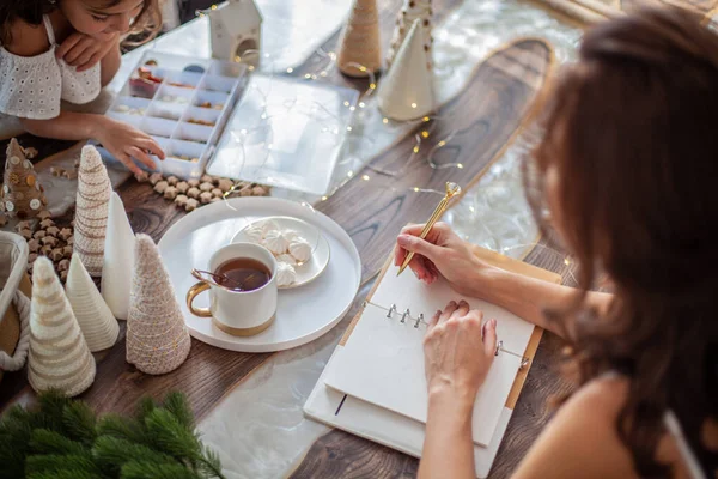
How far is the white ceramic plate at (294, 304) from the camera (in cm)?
106.4
